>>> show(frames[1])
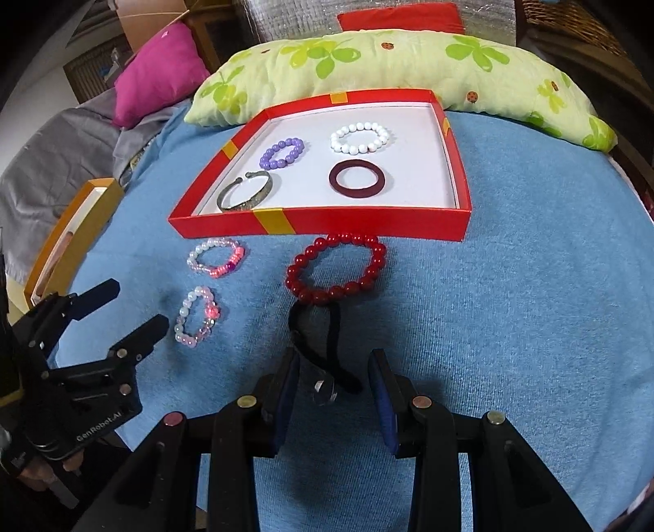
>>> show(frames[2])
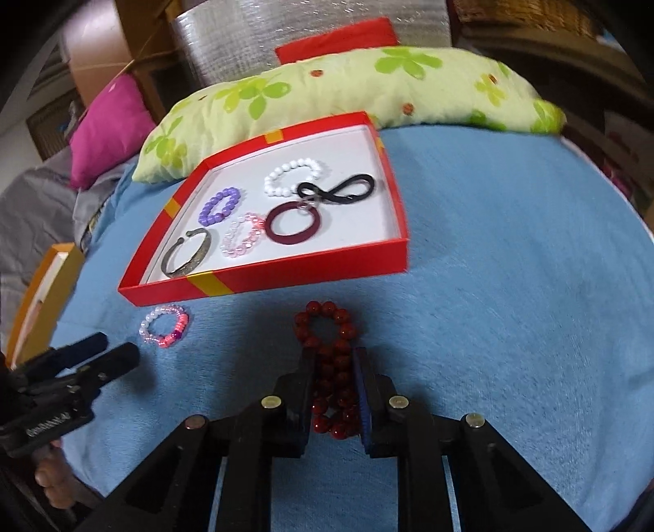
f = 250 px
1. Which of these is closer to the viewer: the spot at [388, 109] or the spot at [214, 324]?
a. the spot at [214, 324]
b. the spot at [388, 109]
a.
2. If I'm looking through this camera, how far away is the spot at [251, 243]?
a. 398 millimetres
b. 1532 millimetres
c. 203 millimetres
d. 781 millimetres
c.
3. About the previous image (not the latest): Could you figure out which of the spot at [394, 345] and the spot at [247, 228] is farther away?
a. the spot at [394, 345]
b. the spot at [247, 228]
b.
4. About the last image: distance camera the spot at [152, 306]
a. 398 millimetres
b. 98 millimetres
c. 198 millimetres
c.
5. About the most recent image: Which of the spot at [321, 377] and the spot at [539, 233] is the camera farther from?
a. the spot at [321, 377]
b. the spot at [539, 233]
b.
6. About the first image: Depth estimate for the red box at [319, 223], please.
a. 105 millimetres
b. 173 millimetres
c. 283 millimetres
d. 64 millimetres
b.
